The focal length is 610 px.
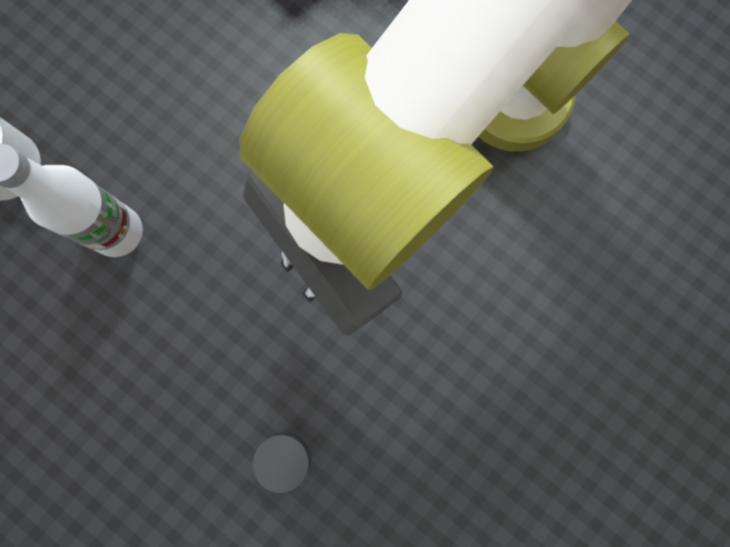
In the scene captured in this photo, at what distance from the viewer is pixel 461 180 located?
11.63 inches

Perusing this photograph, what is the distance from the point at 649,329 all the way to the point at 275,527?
466mm

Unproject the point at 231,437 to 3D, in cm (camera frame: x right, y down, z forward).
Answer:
(-14.5, 17.7, 65.5)

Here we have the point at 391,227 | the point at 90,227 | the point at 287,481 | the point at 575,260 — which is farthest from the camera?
the point at 575,260

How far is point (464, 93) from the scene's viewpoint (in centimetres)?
29.4

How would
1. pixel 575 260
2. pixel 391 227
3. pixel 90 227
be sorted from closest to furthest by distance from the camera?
pixel 391 227, pixel 90 227, pixel 575 260

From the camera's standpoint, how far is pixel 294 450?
0.624 meters

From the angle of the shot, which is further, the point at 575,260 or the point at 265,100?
the point at 575,260

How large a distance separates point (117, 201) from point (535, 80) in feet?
1.424

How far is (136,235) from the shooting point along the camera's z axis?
672 mm

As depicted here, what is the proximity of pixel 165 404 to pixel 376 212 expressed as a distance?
0.460 m

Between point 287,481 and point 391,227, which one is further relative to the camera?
point 287,481

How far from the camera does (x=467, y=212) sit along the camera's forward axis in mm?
700

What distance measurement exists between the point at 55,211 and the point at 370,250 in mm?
354

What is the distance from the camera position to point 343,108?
0.974 feet

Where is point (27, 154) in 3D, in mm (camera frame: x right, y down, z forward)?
(-374, -132, 671)

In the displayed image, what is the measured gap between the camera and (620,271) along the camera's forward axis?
0.693 m

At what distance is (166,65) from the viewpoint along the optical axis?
0.720 meters

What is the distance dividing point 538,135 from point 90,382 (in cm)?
56.6

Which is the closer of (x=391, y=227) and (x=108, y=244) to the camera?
(x=391, y=227)

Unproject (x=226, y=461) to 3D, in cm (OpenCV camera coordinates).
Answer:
(-14.9, 20.3, 65.1)

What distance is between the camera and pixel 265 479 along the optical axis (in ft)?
2.029

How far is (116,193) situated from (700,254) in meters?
0.675
